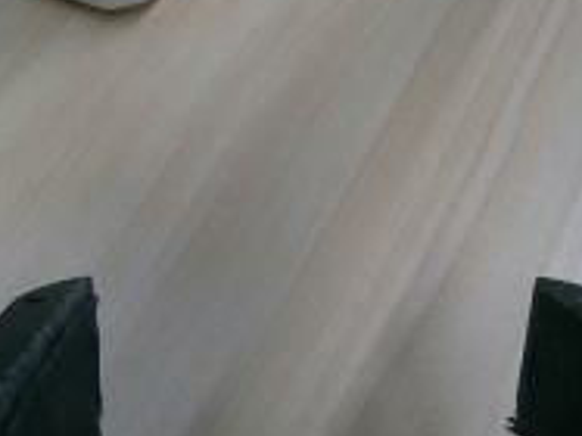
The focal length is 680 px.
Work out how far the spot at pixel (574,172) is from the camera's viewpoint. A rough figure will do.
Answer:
The camera sees the spot at pixel (574,172) at a depth of 158 mm.
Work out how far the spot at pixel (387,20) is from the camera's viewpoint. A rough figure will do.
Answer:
The camera sees the spot at pixel (387,20) at a depth of 174 mm.
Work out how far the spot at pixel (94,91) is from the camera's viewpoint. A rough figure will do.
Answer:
The camera sees the spot at pixel (94,91) at a depth of 161 mm.
